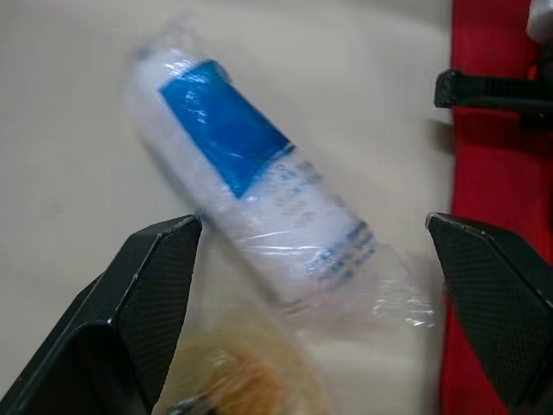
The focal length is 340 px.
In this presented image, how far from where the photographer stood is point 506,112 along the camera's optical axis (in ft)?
0.429

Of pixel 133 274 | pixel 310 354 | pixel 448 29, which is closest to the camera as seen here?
pixel 133 274

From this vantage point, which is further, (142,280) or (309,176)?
(309,176)

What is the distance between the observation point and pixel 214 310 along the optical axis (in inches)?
3.87

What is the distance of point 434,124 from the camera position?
12.7cm

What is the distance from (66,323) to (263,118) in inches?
3.01

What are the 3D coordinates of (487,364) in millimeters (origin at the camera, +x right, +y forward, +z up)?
(45, 72, -33)

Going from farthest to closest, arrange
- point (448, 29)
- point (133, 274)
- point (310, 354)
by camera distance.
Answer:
point (448, 29), point (310, 354), point (133, 274)

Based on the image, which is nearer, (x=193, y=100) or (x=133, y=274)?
(x=133, y=274)

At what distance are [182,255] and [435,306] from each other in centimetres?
7.9

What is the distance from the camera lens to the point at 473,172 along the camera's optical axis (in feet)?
0.415

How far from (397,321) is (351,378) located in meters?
0.023

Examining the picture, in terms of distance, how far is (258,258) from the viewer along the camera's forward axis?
3.89 inches

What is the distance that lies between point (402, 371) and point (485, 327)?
3.8 centimetres

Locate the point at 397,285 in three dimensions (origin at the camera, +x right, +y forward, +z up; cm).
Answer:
(3.7, 10.5, -2.4)

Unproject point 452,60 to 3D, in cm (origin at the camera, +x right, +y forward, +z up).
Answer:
(7.2, 13.9, 6.2)

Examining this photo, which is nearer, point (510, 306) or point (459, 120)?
point (510, 306)

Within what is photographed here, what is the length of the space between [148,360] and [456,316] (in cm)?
7.4

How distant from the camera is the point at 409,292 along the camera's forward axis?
105 mm

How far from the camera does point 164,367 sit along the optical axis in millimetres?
74

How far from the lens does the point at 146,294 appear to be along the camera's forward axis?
2.58 inches

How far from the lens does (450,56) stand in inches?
5.47

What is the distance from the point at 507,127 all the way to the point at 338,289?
0.096 m
